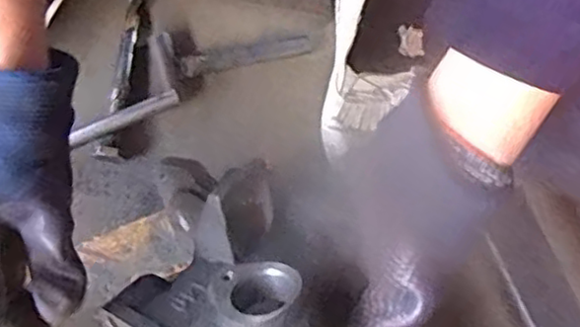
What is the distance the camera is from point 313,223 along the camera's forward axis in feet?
1.240

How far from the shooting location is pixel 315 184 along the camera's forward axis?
1.246ft

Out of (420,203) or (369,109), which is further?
(369,109)

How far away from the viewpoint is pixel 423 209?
1.155 ft

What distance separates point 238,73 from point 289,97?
6.3 centimetres

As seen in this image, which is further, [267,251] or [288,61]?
[288,61]

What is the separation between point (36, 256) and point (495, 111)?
9.30 inches

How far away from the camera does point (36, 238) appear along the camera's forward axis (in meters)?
0.317

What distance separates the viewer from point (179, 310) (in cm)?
34.2

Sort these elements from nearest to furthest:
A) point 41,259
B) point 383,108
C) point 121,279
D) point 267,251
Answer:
point 41,259
point 267,251
point 121,279
point 383,108

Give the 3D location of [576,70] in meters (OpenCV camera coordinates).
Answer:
(0.141, -0.047, 0.353)

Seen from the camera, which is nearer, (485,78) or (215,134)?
(485,78)

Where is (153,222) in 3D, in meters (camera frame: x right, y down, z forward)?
(-0.112, 0.049, 0.536)

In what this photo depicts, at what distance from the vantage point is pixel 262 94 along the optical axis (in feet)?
2.355

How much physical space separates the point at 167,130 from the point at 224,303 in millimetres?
373

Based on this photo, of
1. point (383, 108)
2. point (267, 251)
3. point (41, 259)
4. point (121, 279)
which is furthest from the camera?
point (383, 108)

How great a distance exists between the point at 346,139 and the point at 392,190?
0.323m

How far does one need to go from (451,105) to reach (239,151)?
38.9 centimetres

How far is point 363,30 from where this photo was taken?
65.7 cm

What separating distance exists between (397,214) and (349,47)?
0.335m

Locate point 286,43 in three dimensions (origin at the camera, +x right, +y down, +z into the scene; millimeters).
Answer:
(-4, -130, 726)

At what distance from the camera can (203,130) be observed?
2.281 ft

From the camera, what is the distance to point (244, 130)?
71.2 centimetres
